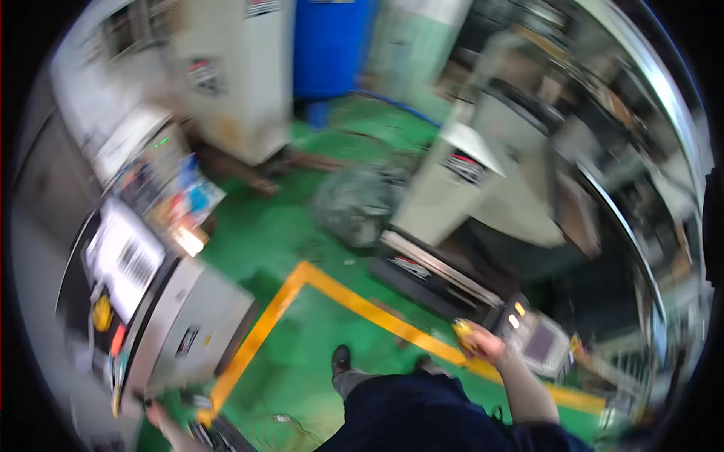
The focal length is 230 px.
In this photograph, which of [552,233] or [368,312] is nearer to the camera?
[552,233]

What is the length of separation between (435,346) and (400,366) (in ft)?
0.883

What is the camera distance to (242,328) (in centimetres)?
116.7

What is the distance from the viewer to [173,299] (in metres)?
0.409

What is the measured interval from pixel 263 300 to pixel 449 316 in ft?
4.023

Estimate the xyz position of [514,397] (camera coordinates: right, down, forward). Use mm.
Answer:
(319, 368, 324)

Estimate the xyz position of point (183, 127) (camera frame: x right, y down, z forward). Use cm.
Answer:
(-130.7, -71.7, 113.9)

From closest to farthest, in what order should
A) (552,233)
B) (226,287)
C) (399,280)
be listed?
(552,233)
(226,287)
(399,280)

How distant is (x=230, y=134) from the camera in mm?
1178

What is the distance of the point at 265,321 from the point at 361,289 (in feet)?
2.314

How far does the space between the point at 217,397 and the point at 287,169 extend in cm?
183.1

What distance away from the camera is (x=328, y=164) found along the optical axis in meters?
1.605

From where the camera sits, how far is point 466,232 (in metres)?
0.964

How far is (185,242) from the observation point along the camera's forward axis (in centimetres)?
46.8

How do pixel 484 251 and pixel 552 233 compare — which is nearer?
pixel 552 233

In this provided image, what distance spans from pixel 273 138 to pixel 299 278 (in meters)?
0.933

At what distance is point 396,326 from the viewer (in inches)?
56.61

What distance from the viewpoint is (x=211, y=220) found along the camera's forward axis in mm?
1350

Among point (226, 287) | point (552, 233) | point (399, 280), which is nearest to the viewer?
point (552, 233)

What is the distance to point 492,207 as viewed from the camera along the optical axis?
2.474ft

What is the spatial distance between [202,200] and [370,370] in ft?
4.374

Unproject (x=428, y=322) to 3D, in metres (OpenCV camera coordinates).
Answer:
(0.415, 0.652, 1.467)
